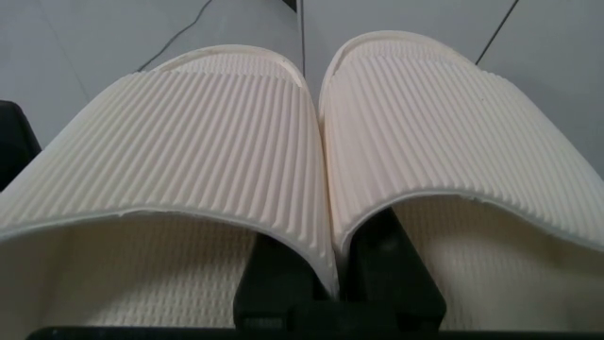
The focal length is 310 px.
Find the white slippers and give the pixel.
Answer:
(217,142)

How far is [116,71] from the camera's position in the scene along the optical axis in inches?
36.62
